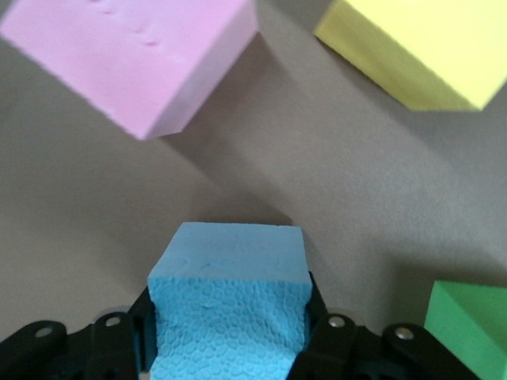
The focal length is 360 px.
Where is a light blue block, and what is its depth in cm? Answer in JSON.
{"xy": [230, 284], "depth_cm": 13.0}
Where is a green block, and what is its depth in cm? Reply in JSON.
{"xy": [497, 328], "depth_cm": 15.1}
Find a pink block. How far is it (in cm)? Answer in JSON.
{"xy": [140, 22], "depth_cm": 11.7}
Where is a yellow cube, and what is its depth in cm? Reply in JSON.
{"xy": [436, 18], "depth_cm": 11.4}
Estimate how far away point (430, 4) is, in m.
0.114
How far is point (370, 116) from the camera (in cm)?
17.8
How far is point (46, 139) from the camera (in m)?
0.184
